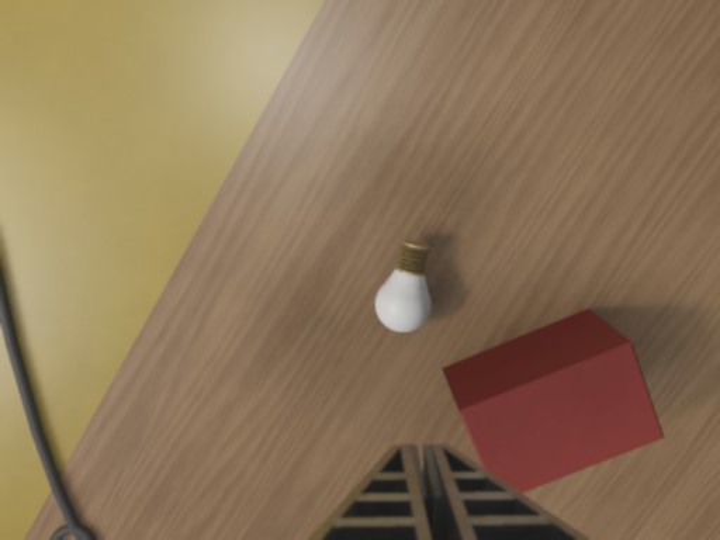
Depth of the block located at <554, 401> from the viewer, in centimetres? approximately 28 cm
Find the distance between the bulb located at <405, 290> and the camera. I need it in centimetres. approximately 29 cm
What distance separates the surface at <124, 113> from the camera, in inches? approximately 11 in
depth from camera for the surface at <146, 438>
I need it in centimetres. approximately 33 cm
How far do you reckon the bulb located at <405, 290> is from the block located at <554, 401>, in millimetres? approximately 82 mm
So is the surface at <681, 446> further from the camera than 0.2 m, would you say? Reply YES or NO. YES
